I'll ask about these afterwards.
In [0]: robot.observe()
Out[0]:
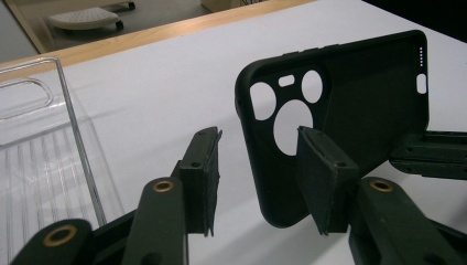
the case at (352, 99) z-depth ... 14.1 centimeters
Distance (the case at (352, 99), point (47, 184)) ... 25.6 centimeters
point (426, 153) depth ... 14.6 centimeters
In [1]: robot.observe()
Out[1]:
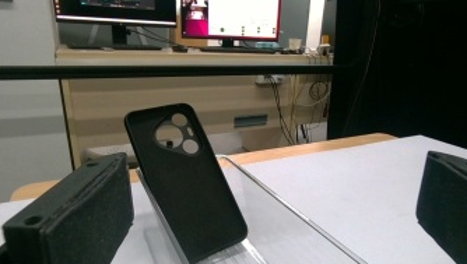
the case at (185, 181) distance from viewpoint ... 30.8 centimeters
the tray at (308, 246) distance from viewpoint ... 22.1 centimeters
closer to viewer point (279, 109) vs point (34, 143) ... Point (34, 143)
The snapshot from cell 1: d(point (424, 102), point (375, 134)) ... 81.4 centimeters
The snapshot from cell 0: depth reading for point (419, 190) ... 21.7 centimeters
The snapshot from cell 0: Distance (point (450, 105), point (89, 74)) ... 46.7 centimeters
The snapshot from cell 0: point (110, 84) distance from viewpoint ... 31.0 centimeters
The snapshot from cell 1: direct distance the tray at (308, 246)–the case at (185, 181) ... 14.1 centimeters
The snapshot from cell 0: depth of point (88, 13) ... 157.6 centimeters
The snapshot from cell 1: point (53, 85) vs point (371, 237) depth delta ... 90.6 centimeters
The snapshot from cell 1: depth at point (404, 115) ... 147.9 centimeters
